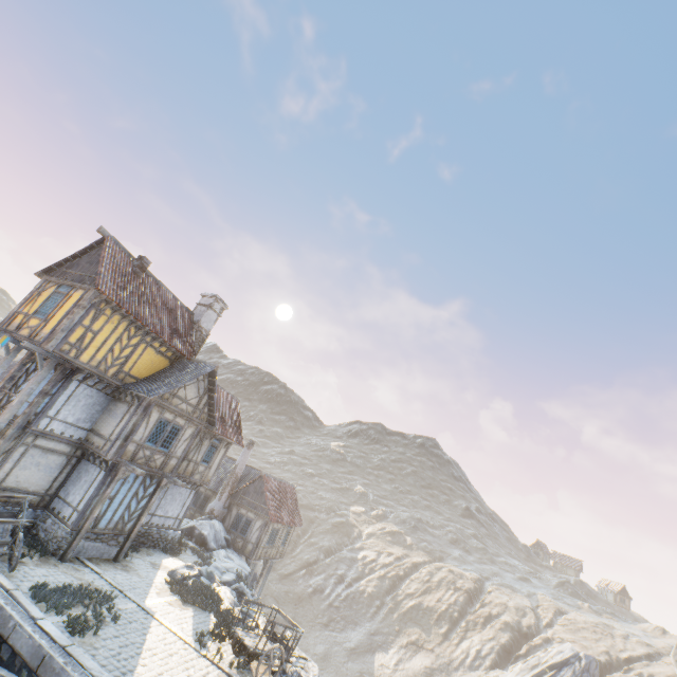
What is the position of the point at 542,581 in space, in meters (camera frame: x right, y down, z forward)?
(42.64, 50.83, 70.88)

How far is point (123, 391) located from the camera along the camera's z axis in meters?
16.5

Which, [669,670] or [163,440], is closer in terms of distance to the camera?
[163,440]

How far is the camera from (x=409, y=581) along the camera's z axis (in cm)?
5184

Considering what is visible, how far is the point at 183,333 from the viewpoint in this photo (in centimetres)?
2009

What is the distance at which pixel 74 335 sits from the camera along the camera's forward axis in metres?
14.3

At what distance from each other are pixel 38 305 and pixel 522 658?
5710 cm

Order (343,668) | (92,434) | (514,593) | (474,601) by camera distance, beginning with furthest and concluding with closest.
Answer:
(514,593), (474,601), (343,668), (92,434)

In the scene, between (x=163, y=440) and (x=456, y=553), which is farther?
(x=456, y=553)

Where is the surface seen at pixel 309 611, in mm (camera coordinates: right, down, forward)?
(-3625, 34080, 42188)

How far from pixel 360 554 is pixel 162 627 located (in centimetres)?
5201

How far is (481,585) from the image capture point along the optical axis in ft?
183

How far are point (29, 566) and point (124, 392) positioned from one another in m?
7.10

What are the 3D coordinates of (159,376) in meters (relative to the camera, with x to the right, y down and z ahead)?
(-9.51, 1.99, 17.95)

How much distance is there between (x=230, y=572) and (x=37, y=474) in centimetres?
1199

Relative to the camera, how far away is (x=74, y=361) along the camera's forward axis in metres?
14.5

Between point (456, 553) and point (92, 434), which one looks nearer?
point (92, 434)

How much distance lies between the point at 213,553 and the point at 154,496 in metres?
8.66

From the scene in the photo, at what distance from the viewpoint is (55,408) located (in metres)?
14.8

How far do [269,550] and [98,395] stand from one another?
20313mm

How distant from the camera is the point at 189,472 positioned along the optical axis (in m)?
20.6

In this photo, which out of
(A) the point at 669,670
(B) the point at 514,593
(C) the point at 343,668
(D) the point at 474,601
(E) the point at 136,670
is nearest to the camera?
(E) the point at 136,670

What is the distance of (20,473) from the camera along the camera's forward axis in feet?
46.2
